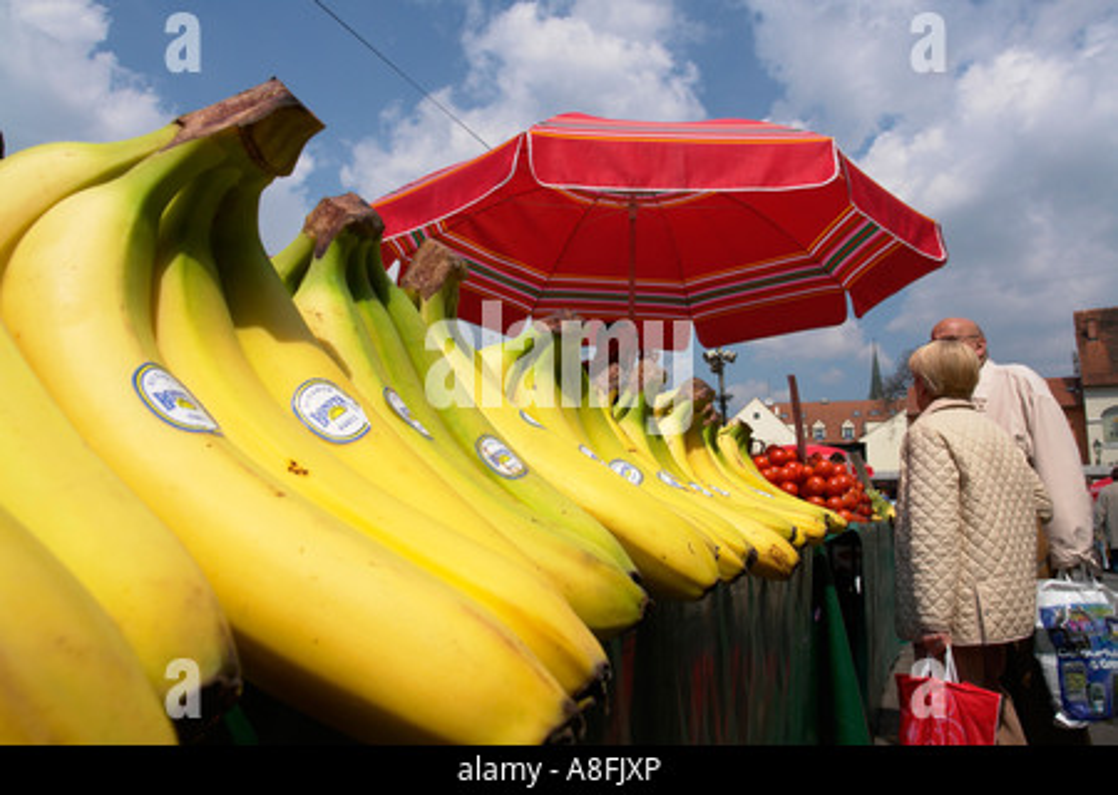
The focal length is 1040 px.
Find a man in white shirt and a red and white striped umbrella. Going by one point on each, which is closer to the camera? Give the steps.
Man in white shirt: pixel (1067, 498), depth ≈ 286.7 cm
Red and white striped umbrella: pixel (667, 229), depth ≈ 431.4 cm
Compare the depths: 286.7 < 431.4
Closer to the camera: man in white shirt
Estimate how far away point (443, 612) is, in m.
1.19
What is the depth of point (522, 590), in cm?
128.3
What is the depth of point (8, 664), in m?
0.99
